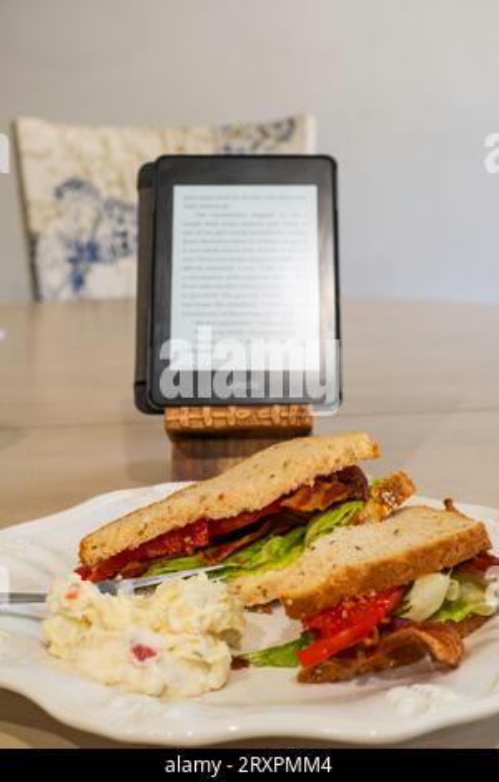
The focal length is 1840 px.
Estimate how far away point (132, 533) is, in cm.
67.9
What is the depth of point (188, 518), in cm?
68.8
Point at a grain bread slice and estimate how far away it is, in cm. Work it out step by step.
Position in the image: (233, 489)
Opposite edges: (80, 549), (370, 440)
Size in pixels = sqrt((370 - 80)^2 + (549 - 440)^2) = 310 px
True size ≈ 11.7 cm
Distance = focal length * true size / size in pixels = 1840 * 11.7 / 310 = 69.4 cm
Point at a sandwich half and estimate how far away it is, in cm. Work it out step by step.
Position in the image: (251, 516)
Opposite edges: (79, 569), (401, 473)
Size in pixels = sqrt((401 - 79)^2 + (569 - 473)^2) = 336 px
True size ≈ 12.7 cm
Distance = focal length * true size / size in pixels = 1840 * 12.7 / 336 = 69.5 cm
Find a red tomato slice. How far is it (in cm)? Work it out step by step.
Position in the image: (346, 624)
Opposite edges: (298, 656), (401, 589)
Size in pixels = sqrt((401 - 298)^2 + (656 - 589)^2) = 123 px
True size ≈ 3.9 cm
Distance = focal length * true size / size in pixels = 1840 * 3.9 / 123 = 58.3 cm
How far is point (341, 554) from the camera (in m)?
0.617
